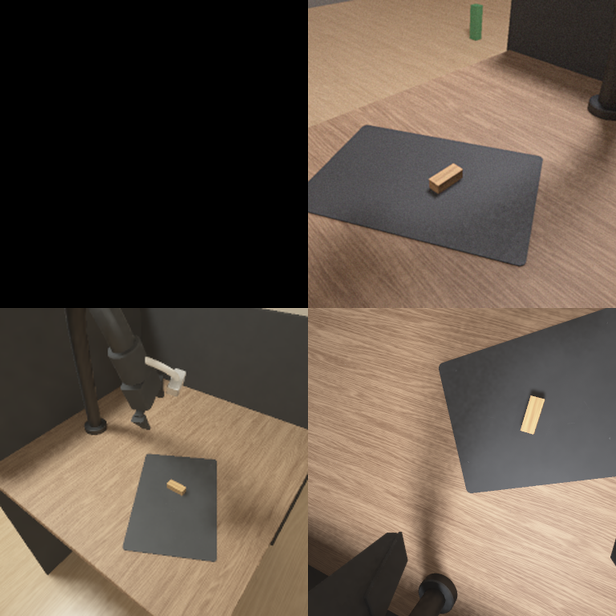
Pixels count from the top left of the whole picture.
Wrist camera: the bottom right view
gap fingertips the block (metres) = 0.281
